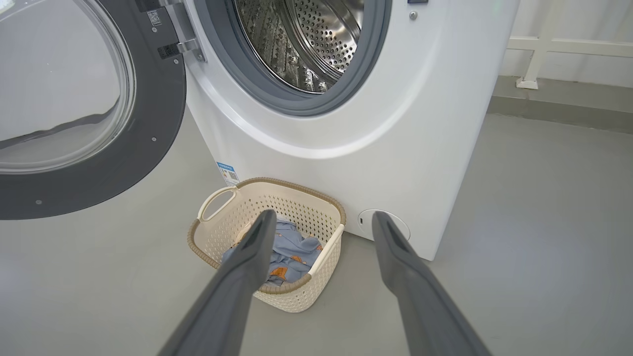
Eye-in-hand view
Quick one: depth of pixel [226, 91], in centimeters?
around 49.0 centimeters
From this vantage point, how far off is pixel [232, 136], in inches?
around 21.7 inches
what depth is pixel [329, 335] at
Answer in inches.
around 16.8 inches
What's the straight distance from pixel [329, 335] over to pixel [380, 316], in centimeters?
around 9.8 centimeters
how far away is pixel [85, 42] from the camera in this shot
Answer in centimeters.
around 33.9 centimeters
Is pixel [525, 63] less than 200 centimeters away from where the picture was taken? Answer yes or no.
yes
